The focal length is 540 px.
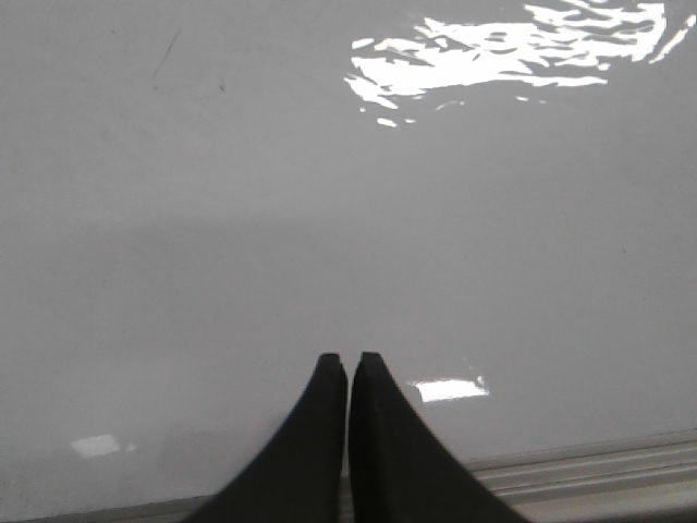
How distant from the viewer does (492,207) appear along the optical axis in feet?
0.496

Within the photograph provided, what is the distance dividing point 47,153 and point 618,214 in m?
0.164

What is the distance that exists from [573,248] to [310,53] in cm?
9.4

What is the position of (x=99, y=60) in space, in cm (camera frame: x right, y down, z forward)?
(-7.5, -5.4, 16.3)

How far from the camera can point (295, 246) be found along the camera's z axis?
153 mm

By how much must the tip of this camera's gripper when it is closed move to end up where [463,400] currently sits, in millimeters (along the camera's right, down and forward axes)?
(31, 10, 27)

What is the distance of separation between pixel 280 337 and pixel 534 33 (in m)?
0.114

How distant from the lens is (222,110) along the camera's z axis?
160 millimetres

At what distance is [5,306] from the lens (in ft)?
0.505

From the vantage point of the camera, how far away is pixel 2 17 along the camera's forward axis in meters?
0.166

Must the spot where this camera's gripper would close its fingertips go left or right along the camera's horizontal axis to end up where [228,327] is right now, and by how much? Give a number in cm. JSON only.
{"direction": "left", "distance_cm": 3.3}

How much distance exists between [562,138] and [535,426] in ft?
0.260

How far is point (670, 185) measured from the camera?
0.490ft

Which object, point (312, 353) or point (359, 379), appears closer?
point (359, 379)

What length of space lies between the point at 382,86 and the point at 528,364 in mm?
88

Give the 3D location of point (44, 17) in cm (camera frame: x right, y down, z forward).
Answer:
(-9.3, -6.8, 16.6)

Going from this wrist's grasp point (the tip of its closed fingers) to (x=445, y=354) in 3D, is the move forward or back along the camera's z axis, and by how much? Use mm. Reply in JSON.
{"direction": "forward", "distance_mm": 29}

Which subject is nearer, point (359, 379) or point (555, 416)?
point (359, 379)

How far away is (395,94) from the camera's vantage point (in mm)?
158

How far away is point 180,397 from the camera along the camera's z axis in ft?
0.486

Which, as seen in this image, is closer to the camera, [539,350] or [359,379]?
[359,379]

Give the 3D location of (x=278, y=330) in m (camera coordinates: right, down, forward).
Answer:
(-0.020, 0.025, 0.149)

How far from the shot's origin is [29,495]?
0.146 meters

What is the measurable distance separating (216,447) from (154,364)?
28 millimetres

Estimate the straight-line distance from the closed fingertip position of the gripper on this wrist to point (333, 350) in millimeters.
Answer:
32
